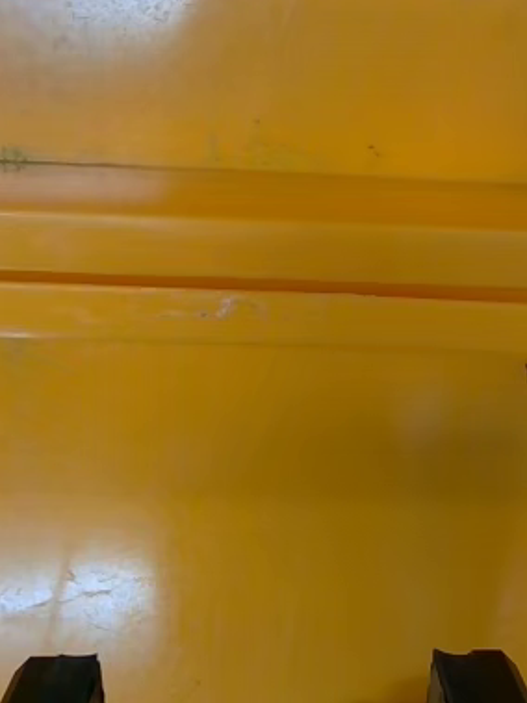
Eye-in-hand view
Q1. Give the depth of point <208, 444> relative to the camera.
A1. 26.7 centimetres

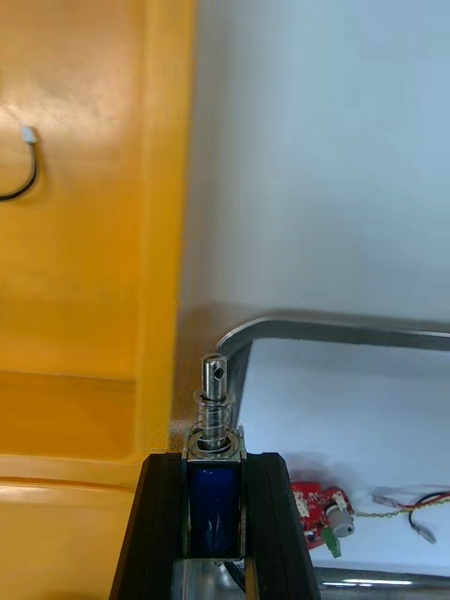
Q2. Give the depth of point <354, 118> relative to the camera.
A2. 19.8 centimetres

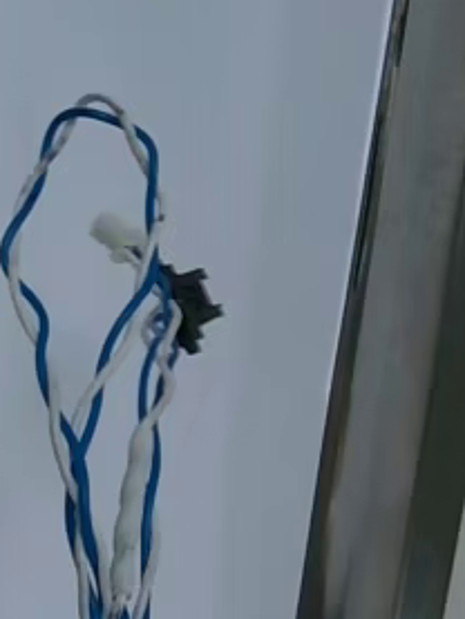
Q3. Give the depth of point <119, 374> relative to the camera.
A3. 20.4 centimetres

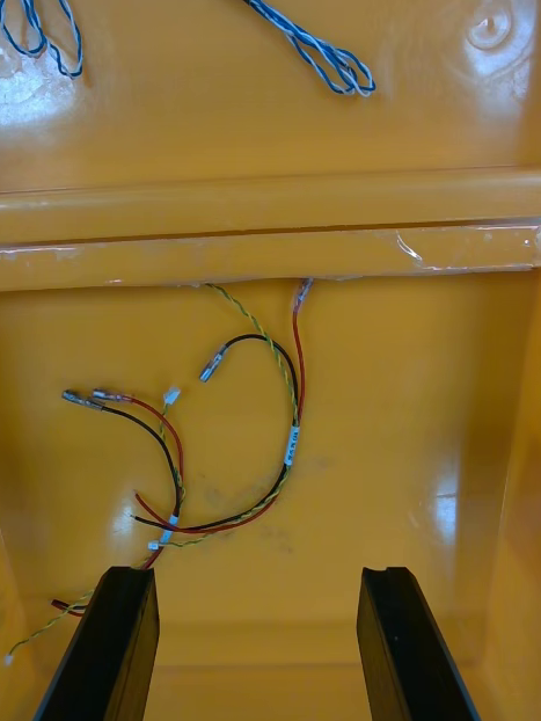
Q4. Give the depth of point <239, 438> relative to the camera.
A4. 25.4 centimetres

